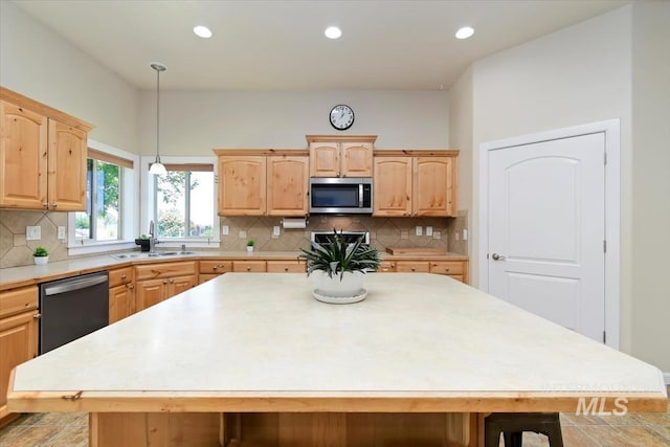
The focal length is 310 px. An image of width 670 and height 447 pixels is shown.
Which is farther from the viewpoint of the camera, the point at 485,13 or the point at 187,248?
the point at 187,248

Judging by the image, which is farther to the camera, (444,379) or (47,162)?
(47,162)

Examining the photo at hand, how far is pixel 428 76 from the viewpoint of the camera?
3703 mm

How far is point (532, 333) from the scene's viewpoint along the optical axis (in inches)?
37.6

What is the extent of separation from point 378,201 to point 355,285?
2.51 m

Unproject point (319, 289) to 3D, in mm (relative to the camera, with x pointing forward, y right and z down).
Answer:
(1363, -67, 293)

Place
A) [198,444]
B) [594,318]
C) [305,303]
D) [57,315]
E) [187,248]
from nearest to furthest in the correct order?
[198,444] < [305,303] < [57,315] < [594,318] < [187,248]

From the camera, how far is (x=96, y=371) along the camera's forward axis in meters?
0.70

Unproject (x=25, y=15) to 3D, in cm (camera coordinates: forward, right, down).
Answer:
(257, -259, -174)

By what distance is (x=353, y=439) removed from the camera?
107 centimetres

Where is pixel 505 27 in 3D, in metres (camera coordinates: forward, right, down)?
(2.78, 1.54, -1.77)

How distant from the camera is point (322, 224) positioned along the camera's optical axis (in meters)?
4.07

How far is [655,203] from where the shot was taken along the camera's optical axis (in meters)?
2.39

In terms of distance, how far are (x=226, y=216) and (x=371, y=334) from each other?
3.34 m

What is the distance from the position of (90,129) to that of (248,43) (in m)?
1.65

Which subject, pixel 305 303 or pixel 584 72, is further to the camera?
pixel 584 72

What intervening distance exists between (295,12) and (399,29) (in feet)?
3.12

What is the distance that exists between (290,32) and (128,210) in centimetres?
292

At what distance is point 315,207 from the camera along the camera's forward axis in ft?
12.1

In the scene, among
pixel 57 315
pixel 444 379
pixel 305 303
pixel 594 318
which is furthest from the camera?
pixel 594 318

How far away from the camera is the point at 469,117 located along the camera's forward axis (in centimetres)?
343

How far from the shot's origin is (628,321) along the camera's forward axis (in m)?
2.42

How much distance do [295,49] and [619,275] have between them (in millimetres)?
3519
